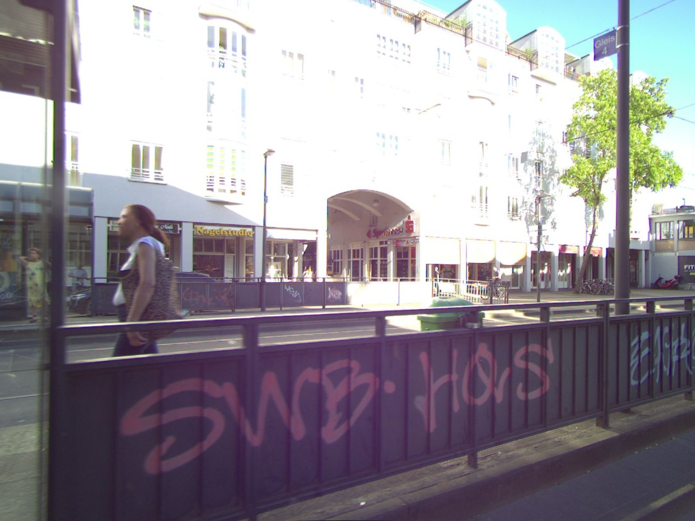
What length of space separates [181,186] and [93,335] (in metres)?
11.3

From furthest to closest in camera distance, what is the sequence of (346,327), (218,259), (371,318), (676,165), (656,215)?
(656,215), (676,165), (218,259), (371,318), (346,327)

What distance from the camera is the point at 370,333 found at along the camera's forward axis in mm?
9663

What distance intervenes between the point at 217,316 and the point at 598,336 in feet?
27.2

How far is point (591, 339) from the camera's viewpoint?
130 inches

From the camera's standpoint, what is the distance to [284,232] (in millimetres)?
21244

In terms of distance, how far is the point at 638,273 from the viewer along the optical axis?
130ft

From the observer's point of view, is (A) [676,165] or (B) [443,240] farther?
(A) [676,165]

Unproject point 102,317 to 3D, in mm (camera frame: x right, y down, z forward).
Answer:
(-5240, 1167, 9079)

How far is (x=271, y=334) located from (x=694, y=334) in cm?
711

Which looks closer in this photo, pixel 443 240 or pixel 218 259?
pixel 218 259

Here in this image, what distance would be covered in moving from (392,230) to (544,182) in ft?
43.1

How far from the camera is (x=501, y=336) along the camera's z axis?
30.4ft

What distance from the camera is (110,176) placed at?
1725 cm

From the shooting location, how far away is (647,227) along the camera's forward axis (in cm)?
4033

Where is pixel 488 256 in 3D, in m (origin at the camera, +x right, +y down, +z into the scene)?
(9.55, -0.26, 28.97)

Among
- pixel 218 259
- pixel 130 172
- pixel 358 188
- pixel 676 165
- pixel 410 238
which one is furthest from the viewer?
pixel 676 165

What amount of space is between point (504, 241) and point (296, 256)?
1487cm

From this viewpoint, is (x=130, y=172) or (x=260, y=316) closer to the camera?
(x=260, y=316)

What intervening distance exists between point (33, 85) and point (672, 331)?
16.3 feet

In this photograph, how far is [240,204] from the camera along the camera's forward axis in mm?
19933

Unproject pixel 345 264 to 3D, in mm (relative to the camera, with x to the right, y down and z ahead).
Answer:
(-150, 273, 33179)

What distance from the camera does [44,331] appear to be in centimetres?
823
